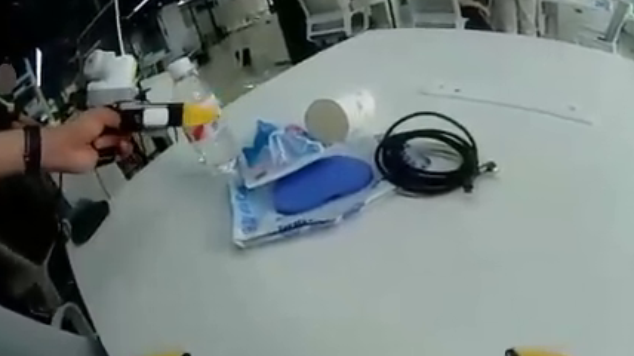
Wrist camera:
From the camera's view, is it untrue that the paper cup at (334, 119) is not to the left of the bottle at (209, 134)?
no

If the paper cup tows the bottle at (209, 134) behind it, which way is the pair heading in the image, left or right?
right

